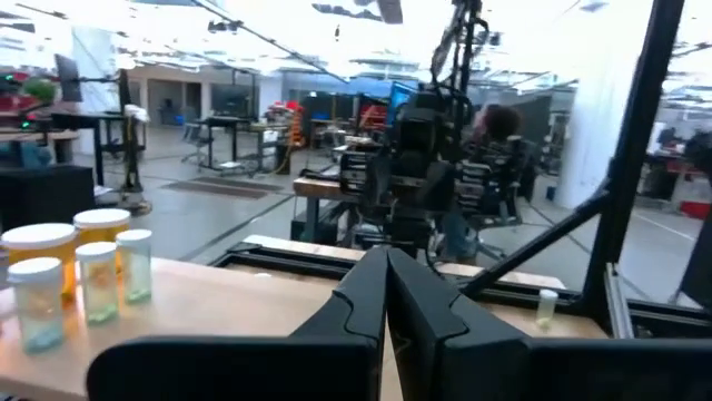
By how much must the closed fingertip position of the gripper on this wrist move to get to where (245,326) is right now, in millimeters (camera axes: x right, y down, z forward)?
(-106, 85, 195)

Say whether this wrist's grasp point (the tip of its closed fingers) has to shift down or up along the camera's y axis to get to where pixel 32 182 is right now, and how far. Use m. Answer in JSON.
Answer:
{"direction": "up", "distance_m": 0.169}

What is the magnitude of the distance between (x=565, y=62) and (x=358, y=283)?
5390 mm

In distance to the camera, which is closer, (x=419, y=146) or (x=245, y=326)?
(x=245, y=326)

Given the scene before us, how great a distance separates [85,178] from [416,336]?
3.64 m

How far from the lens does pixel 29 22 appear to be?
373.0cm

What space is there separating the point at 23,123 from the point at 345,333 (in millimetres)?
3977

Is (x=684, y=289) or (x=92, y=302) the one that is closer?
(x=92, y=302)

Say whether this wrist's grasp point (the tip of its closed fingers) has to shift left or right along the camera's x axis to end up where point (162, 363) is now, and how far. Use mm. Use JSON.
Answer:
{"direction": "left", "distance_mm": 29}

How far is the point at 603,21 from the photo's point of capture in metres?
4.27

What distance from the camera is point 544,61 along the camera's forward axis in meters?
4.50

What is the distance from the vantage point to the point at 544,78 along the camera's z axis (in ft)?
14.96

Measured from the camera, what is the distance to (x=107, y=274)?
0.935 ft

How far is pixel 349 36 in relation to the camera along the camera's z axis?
4.85 m

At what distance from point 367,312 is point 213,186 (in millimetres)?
5330

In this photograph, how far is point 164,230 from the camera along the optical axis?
327.6cm

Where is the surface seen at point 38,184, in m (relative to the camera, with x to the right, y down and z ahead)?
(-2.298, -0.136, 2.558)

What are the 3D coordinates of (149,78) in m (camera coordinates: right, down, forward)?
(-2.947, -1.760, 5.041)

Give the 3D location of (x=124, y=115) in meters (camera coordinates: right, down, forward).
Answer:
(-2.533, -0.951, 3.857)

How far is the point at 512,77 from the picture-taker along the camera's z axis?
462.5cm

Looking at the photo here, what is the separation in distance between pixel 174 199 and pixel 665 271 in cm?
514.6

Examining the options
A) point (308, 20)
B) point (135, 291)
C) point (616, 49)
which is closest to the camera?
point (135, 291)

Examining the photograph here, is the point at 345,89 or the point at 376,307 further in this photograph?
the point at 345,89

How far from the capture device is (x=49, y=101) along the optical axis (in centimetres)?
297.2

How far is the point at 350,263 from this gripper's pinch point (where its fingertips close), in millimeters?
683

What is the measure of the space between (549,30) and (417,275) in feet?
17.57

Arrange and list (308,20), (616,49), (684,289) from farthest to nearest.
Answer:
(308,20) > (616,49) > (684,289)
